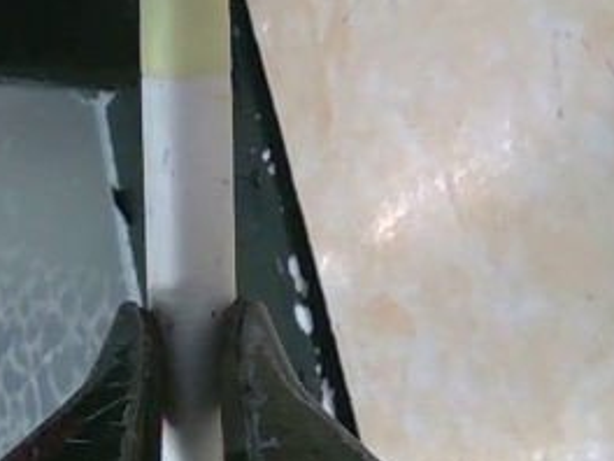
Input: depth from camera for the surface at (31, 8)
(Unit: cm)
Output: 16.7 centimeters
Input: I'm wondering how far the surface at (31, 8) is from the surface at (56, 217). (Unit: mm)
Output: 382 millimeters
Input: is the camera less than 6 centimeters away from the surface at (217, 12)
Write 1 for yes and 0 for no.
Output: 0
